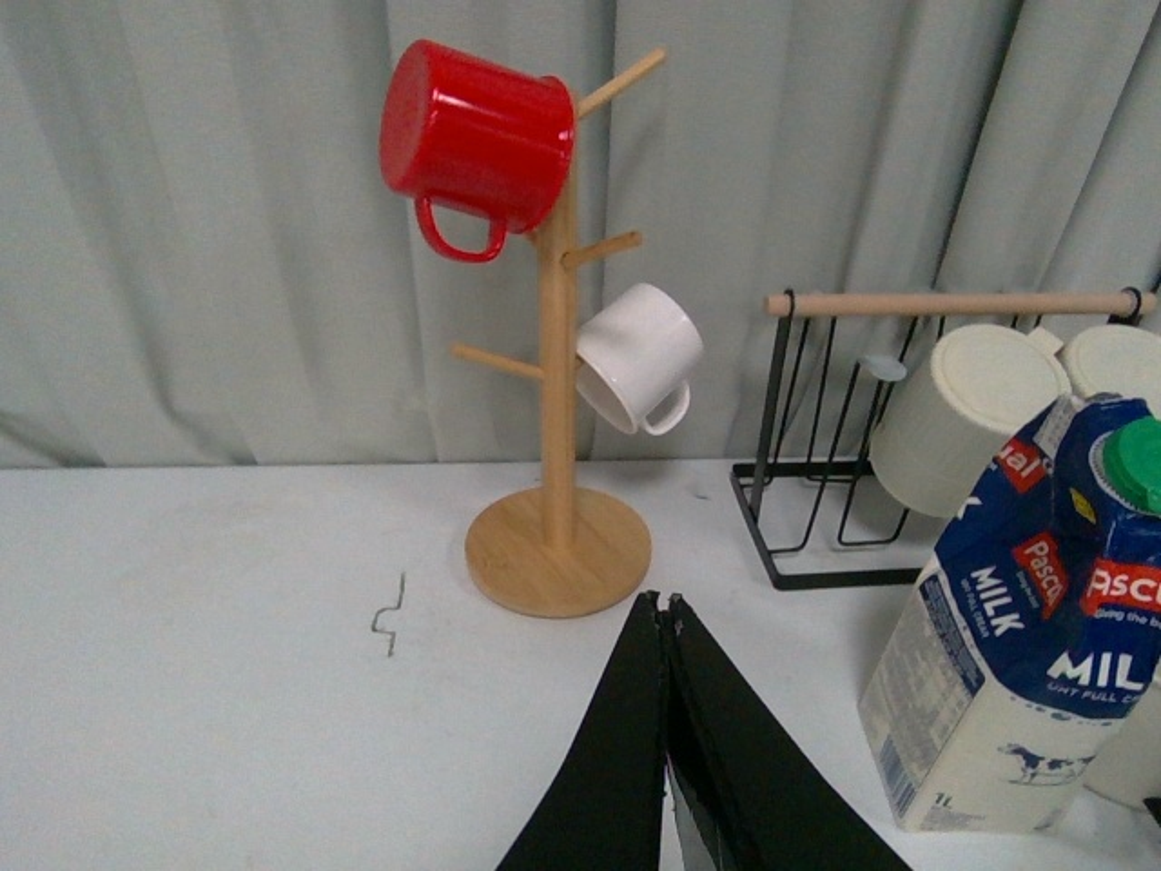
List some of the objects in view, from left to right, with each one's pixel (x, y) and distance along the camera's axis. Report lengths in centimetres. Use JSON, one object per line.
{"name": "red mug", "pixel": [461, 131], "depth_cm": 30.3}
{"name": "wooden mug tree", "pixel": [554, 548], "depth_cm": 48.6}
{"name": "white cup", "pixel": [639, 352], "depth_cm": 42.2}
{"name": "black metal dish rack", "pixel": [822, 467], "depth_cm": 58.0}
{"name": "white cup", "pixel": [940, 429], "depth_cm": 39.7}
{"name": "blue milk carton", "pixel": [1027, 637], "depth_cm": 27.3}
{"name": "white cup", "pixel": [1125, 360], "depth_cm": 40.7}

